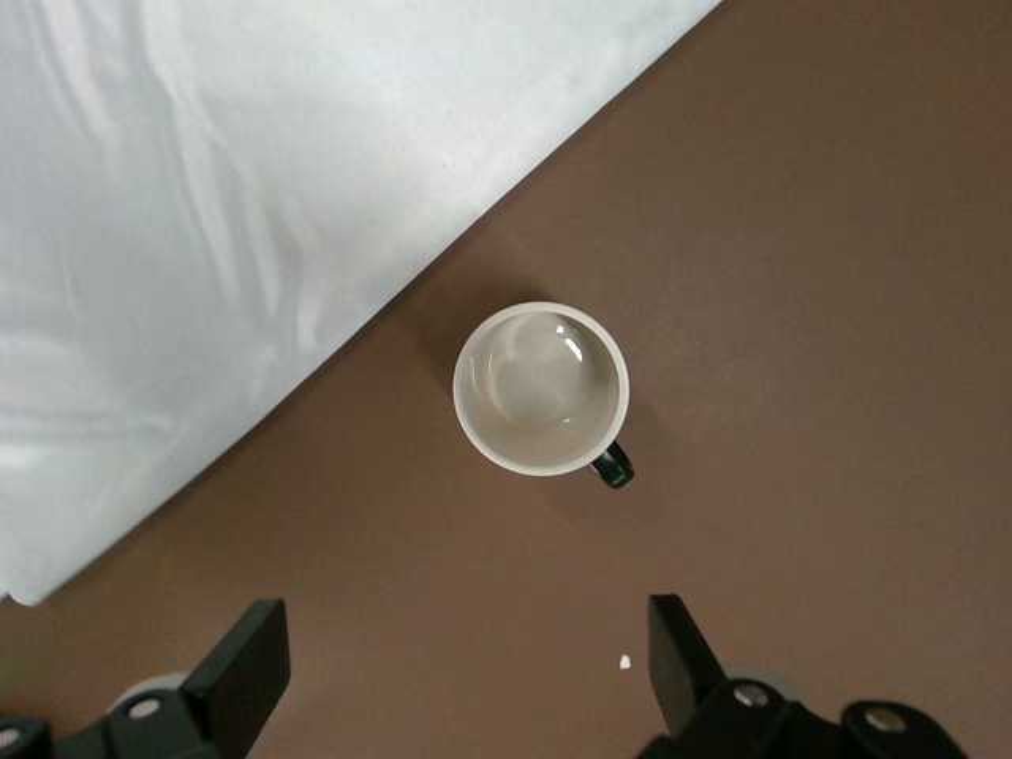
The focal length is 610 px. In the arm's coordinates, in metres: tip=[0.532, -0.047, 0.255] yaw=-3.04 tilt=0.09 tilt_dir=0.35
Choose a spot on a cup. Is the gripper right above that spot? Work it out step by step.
Cup: at (543, 375)
Spot straight below the gripper: (524, 417)
Error right in the picture ≈ 0.012 m
Error up in the picture ≈ 0.028 m
Picture right, in the arm's axes = (cos(yaw), sin(yaw)) = (cos(-3.04), sin(-3.04)) = (-0.995, -0.101)
Picture up, in the arm's axes = (-sin(yaw), cos(yaw)) = (0.101, -0.995)
Move = error right × picture right + error up × picture up = 0.012 × (-0.995, -0.101) + 0.028 × (0.101, -0.995) = (-0.009, -0.029) m
Goal = tip + move = (0.532, -0.047) + (-0.009, -0.029) = (0.523, -0.076) m
Length of the move = √((-0.009)² + (-0.029)²) = 0.030 m
Lined up (within 0.02 m)? 0.030 ≥ 0.02, so no
